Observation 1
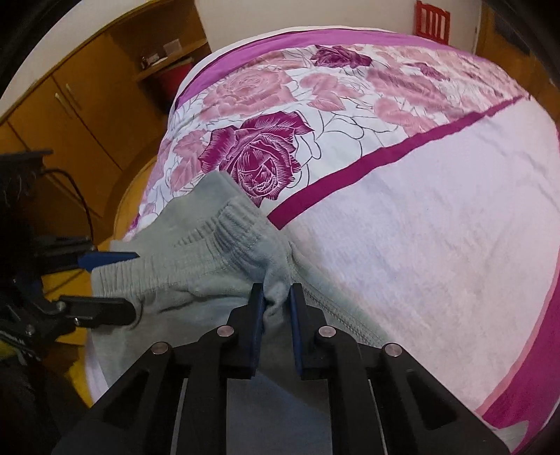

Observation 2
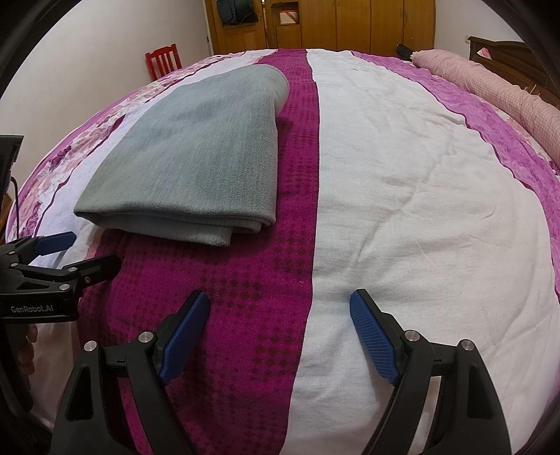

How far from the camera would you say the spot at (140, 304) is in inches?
It's roughly 3.9in from the lens.
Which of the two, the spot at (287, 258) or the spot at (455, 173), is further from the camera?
The spot at (455, 173).
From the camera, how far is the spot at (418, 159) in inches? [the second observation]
The depth is 6.2in.
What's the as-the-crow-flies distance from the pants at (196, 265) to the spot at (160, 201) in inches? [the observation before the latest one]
Estimated: 5.0in.
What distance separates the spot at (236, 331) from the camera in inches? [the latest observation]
I'd say 3.6in.
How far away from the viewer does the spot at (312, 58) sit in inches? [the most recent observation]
Close to 21.6in.
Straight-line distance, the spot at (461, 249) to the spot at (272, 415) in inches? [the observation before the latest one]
~6.4in
